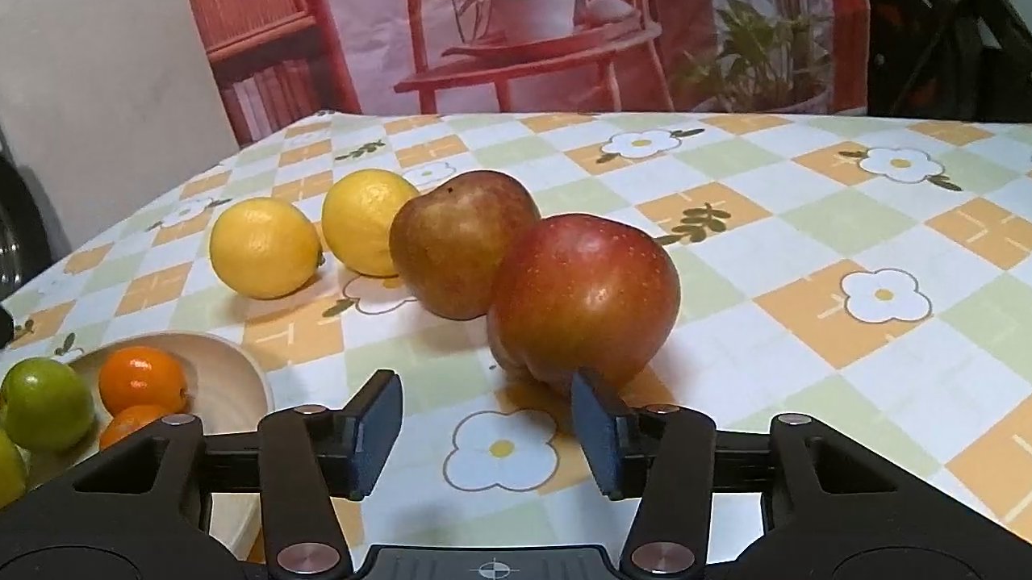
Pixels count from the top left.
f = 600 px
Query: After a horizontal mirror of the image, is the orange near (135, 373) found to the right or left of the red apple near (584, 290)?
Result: right
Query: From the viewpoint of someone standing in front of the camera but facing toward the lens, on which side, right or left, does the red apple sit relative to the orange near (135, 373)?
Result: left
